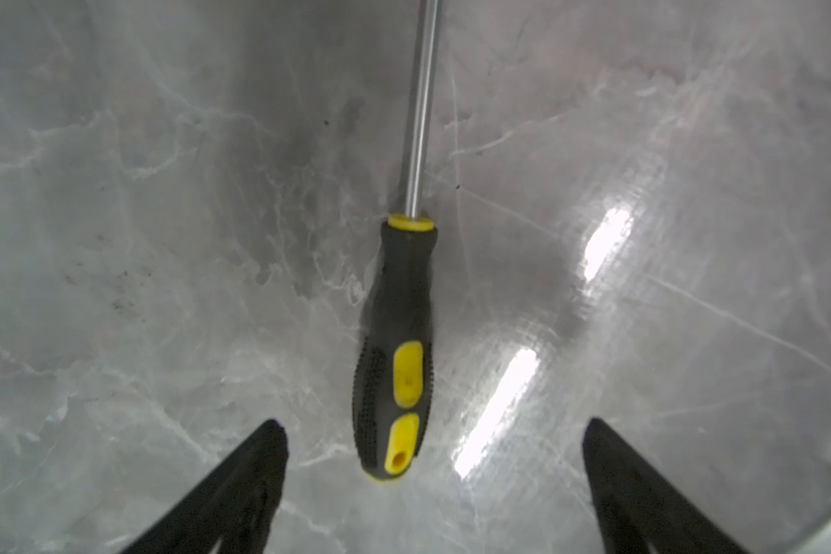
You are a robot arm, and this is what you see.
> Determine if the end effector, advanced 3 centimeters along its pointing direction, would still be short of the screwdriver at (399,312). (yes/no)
no
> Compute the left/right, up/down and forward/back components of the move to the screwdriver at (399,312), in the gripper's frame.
left: 0.7 centimeters, then up: 2.5 centimeters, then forward: 2.0 centimeters
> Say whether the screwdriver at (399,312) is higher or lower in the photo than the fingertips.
higher
